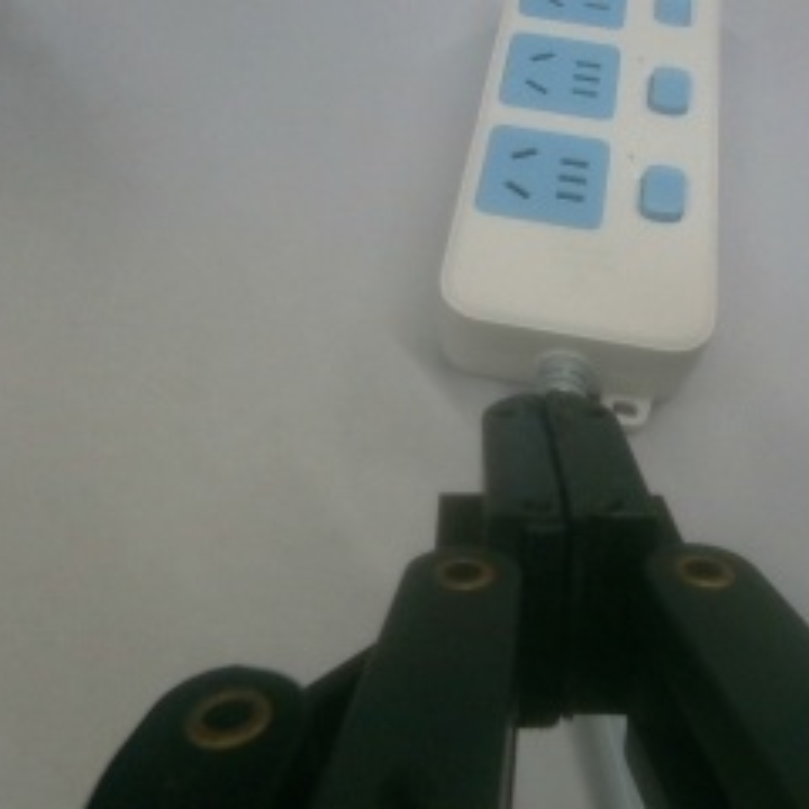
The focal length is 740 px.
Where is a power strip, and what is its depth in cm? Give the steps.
Pixel: (581, 261)
Opposite edges: (457, 209), (716, 212)
Span in the image = √((716 - 457)² + (212 - 209)²) = 259 px
Physical span ≈ 7.1 cm
Depth = focal length · physical span / span in the image = 740 · 7.1 / 259 = 20.3 cm
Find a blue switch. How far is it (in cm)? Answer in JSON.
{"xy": [665, 180], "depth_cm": 20.2}
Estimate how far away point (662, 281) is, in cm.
18.9
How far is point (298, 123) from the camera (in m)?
0.247
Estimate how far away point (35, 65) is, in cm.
25.2
